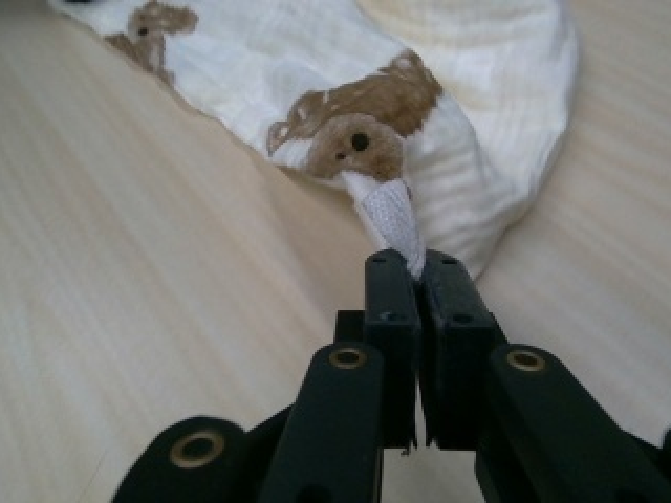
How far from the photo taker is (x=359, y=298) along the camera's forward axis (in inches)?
5.78

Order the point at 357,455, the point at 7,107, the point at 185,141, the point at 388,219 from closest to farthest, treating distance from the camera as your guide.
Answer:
the point at 357,455 → the point at 388,219 → the point at 185,141 → the point at 7,107

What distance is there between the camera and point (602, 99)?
0.176 meters

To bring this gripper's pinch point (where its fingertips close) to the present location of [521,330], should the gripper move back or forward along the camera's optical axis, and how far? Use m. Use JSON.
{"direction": "forward", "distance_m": 0.024}

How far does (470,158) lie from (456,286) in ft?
0.235

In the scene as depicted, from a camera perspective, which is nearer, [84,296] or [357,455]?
[357,455]

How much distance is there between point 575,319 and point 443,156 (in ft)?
0.213

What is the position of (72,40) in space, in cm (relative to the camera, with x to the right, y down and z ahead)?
(-12.9, -10.4, 23.1)

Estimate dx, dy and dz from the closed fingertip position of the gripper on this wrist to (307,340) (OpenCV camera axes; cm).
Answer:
(-2.5, 2.1, 3.1)

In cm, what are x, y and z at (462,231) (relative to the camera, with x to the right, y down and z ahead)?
(3.8, -0.6, 13.4)

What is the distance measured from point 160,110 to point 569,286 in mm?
176

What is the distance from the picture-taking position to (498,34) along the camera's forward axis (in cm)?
18.6

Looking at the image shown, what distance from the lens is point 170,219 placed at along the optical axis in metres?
0.171

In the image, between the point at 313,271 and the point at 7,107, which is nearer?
the point at 313,271

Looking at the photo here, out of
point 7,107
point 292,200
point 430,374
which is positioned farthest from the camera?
point 7,107

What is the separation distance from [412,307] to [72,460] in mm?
115

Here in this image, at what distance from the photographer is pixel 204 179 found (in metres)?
0.178

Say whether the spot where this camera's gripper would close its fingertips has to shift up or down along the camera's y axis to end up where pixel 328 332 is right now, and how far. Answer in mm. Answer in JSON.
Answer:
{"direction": "down", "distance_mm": 19}

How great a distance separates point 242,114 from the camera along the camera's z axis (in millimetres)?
189

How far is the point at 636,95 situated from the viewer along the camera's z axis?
0.175 meters

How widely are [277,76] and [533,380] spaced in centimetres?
16.6

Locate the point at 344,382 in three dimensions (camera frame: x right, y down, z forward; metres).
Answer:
(0.001, 0.018, 0.064)

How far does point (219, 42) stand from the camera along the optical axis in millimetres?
212

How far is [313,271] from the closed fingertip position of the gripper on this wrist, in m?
0.048

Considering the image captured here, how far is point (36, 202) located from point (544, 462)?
0.197 m

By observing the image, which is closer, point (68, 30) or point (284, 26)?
point (284, 26)

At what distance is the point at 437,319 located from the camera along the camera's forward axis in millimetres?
76
